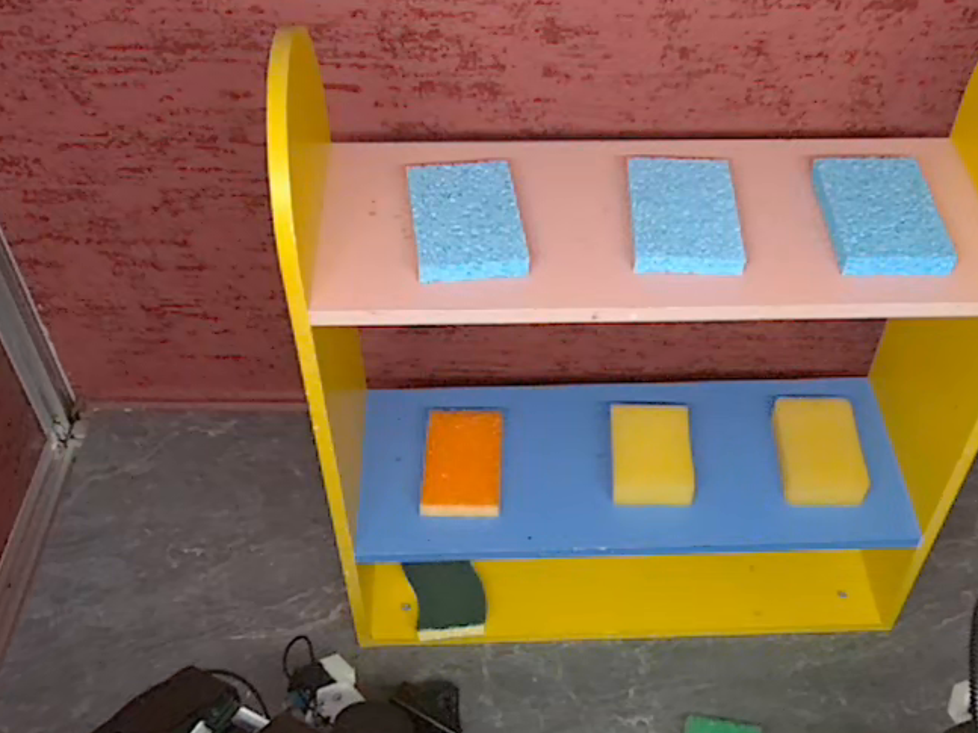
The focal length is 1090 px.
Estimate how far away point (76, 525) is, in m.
1.150
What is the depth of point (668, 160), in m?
0.814
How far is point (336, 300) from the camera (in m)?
0.736
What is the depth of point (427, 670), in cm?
103.2
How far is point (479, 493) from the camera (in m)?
0.953
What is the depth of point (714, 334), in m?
1.185
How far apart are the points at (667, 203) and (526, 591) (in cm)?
41.4
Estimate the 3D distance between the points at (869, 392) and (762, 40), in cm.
33.7
